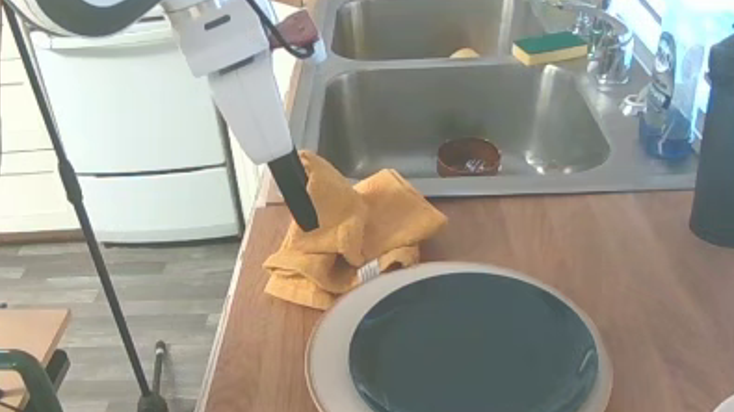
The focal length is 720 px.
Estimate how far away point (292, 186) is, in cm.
63.2
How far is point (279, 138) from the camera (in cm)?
56.1
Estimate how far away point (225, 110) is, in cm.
55.1
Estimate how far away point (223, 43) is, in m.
0.541
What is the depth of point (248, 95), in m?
0.548
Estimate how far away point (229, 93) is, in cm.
54.8
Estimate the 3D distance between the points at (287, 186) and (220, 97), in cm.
11.7
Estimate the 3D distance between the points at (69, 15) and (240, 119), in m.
0.144
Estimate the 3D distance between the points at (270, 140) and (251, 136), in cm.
1.5
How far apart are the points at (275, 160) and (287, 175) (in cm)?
1.9
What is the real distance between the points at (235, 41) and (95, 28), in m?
0.102
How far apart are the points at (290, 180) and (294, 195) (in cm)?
1.7
